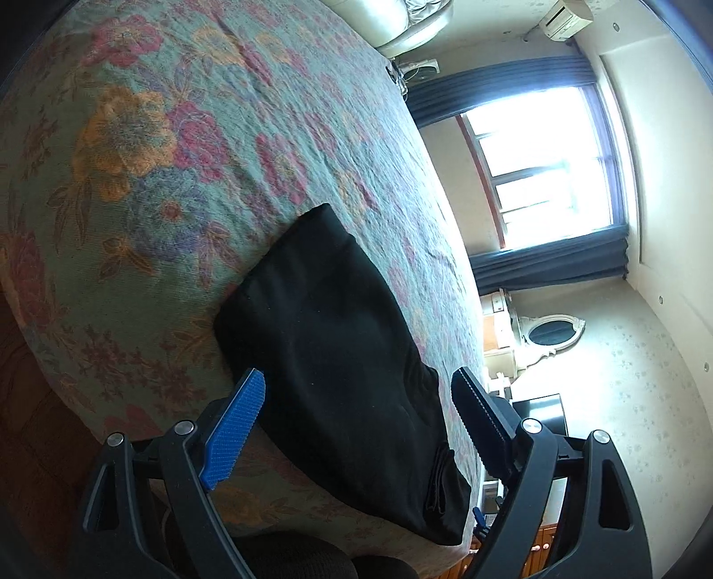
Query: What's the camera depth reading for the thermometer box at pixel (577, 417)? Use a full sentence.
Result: I can't see the thermometer box here.
Query: Tell me: the spot at (414, 131) or the floral bedspread at pixel (146, 147), which is nearer the camera? Use a full sentence.
Result: From the camera's viewpoint, the closer of the spot at (414, 131) and the floral bedspread at pixel (146, 147) is the floral bedspread at pixel (146, 147).
